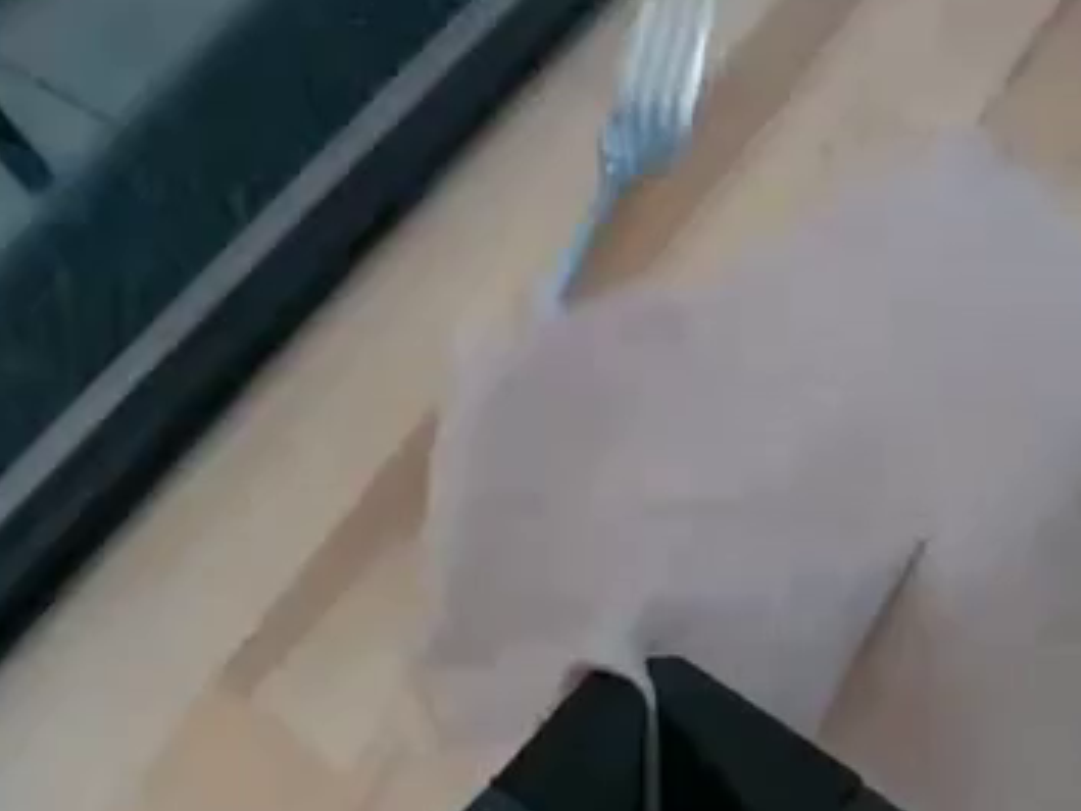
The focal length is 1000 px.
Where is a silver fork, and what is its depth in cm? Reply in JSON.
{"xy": [650, 120], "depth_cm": 32.8}
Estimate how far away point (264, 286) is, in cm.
30.1
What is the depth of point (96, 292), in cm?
61.5
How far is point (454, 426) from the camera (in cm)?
28.1
